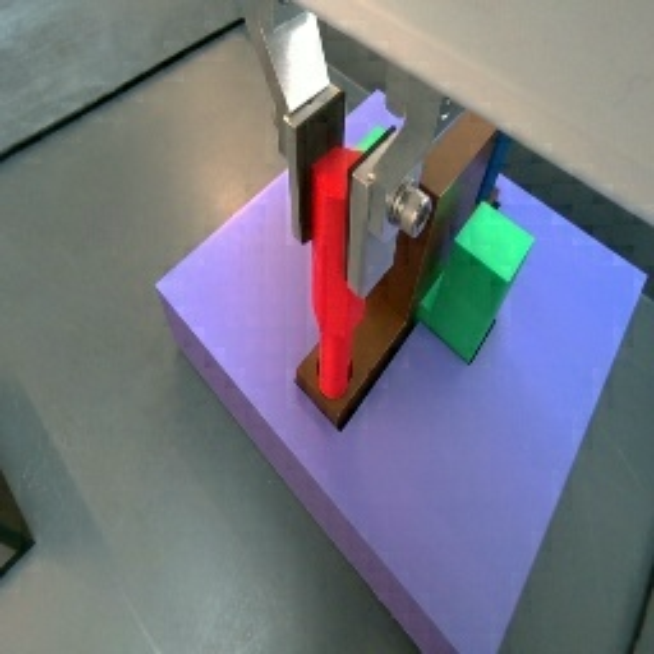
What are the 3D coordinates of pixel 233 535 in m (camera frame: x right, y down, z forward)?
(-0.051, 0.092, 0.234)

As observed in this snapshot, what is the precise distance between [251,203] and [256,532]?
0.162m

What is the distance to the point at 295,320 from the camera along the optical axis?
236mm

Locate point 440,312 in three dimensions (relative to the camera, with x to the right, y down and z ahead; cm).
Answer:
(6.8, -0.6, 22.4)

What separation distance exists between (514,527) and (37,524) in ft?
0.863

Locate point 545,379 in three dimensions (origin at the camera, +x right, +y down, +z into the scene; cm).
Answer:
(12.9, 2.3, 22.6)

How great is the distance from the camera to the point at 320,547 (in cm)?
23.3

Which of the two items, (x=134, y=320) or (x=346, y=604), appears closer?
(x=346, y=604)

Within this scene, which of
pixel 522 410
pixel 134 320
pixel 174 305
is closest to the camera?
pixel 522 410

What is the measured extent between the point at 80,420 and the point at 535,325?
293mm

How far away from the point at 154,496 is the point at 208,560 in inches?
1.78

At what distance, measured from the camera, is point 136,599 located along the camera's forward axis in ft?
0.714

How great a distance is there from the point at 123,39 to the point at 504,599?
1.599 ft

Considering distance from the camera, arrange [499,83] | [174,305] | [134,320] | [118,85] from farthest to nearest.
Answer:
[118,85] > [134,320] > [174,305] > [499,83]

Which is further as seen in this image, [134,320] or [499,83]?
[134,320]

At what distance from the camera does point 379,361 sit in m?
0.217

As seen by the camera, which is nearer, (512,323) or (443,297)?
(443,297)

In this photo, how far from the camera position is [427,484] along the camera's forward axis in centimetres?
19.8

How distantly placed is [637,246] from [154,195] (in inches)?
15.98

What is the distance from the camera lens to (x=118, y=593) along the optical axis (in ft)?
0.716

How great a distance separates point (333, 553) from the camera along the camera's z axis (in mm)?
232

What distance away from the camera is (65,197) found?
1.135 ft

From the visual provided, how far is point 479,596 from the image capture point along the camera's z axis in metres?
0.176
